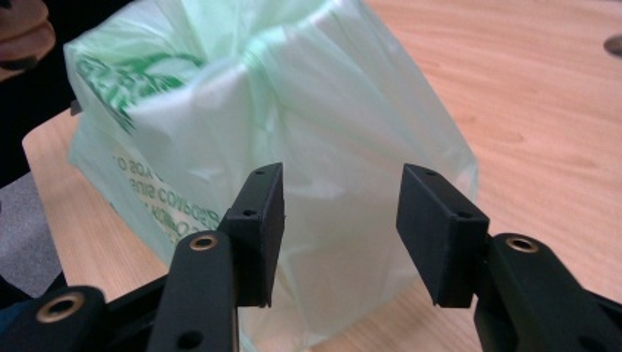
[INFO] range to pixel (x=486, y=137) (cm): 27.1
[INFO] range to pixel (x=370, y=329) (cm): 19.6
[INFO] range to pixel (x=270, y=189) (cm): 8.6
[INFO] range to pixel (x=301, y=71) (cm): 11.4
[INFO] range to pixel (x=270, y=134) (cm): 12.7
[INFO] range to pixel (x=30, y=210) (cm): 135.6
